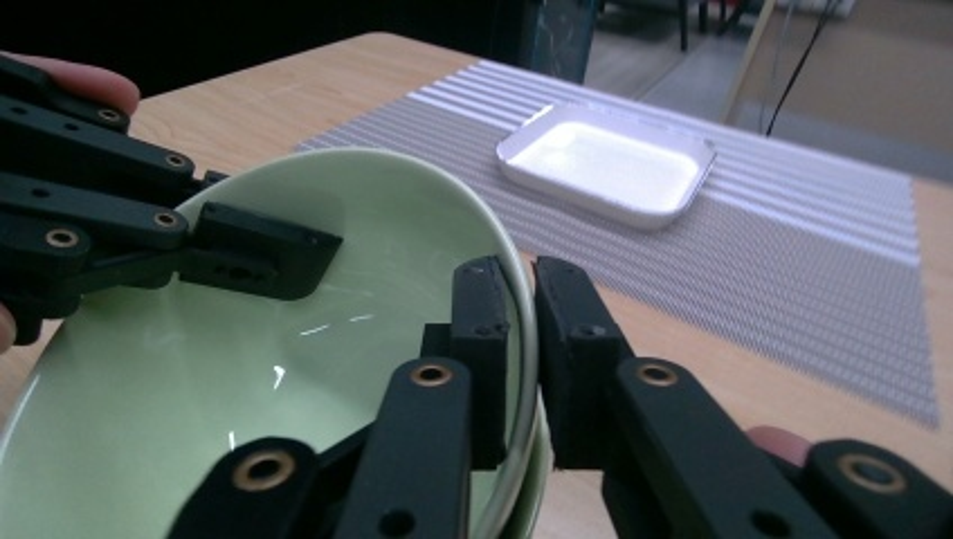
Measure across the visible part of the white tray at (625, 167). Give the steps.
Physical size: about 15.3 cm
Edge pixels: (509, 136), (695, 190)
Apparent size = sqrt((695 - 509)^2 + (190 - 136)^2) = 194 px
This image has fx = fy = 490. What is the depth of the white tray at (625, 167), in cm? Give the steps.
Depth = focal length * physical size / apparent size = 490 * 15.3 / 194 = 38.6 cm
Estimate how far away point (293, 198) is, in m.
0.131
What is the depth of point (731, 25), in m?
3.311
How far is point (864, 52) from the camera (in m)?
1.222
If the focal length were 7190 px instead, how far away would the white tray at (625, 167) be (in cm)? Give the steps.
Depth = focal length * physical size / apparent size = 7190 * 15.3 / 194 = 567.0 cm
